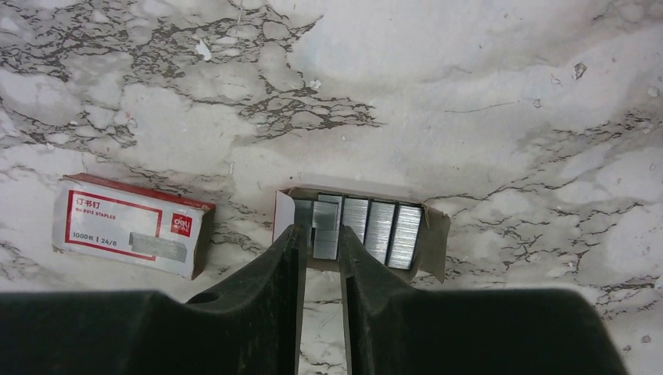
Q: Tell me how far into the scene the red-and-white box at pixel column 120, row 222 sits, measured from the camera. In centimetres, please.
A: 16.0 centimetres
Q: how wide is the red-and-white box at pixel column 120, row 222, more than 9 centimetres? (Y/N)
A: N
